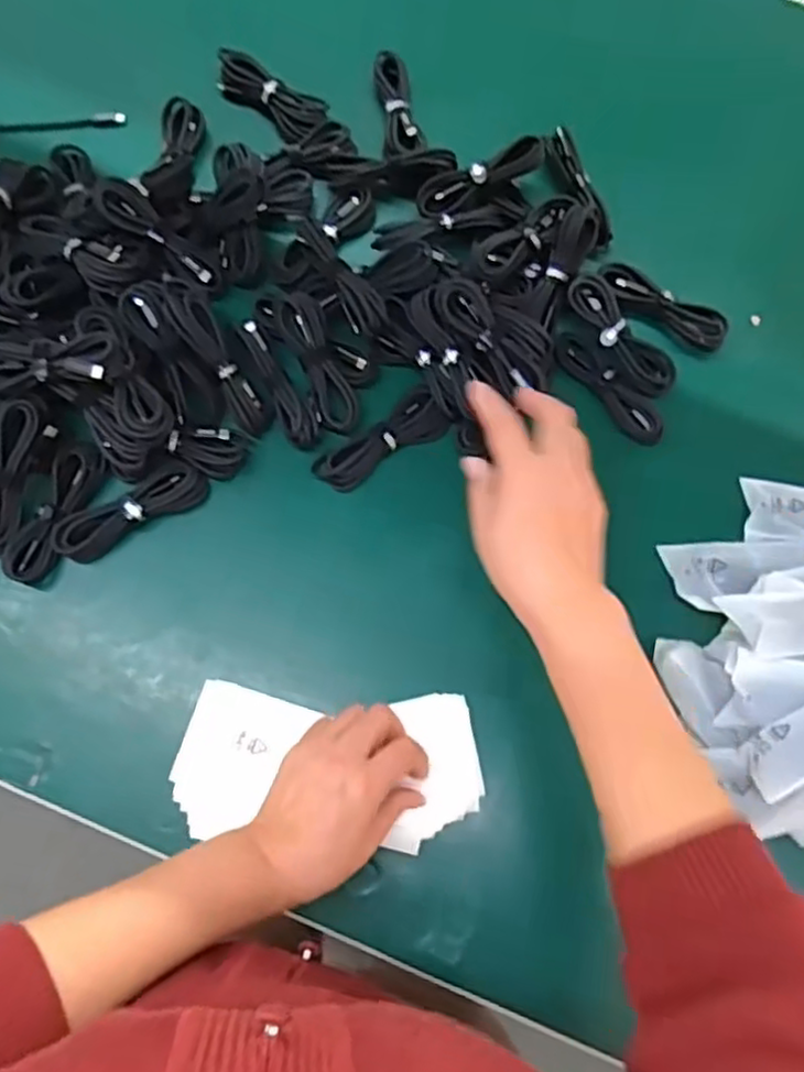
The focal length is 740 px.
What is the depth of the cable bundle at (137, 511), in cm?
55.1
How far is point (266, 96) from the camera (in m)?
0.648
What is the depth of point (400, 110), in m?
0.643
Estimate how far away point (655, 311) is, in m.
0.601
